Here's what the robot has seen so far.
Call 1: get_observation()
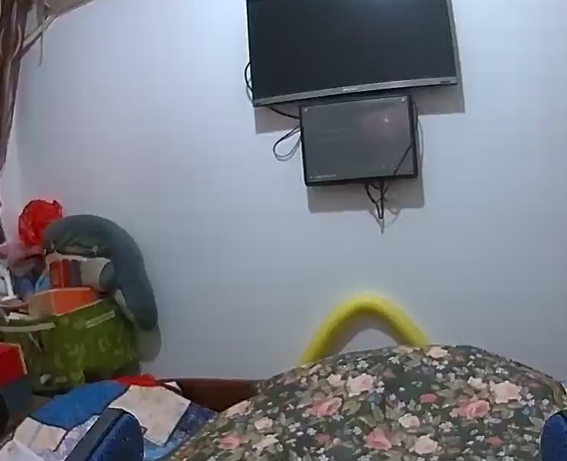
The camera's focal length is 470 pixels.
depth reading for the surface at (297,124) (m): 1.72
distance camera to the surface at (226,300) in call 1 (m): 1.86
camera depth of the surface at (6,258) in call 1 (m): 1.88
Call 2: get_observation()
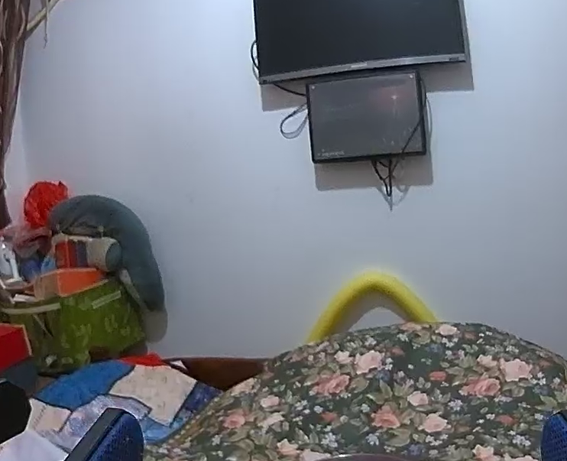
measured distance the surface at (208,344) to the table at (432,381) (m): 1.36
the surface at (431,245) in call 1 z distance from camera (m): 1.61
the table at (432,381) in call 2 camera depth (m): 0.72
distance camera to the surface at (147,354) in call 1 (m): 2.01
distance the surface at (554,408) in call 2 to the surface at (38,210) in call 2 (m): 2.18
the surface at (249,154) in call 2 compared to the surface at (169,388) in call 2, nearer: surface at (169,388) in call 2
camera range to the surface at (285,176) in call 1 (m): 1.75
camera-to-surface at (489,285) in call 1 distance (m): 1.55
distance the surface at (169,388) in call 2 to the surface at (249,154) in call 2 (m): 0.94
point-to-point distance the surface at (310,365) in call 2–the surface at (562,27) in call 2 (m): 1.43
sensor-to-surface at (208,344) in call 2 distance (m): 1.93
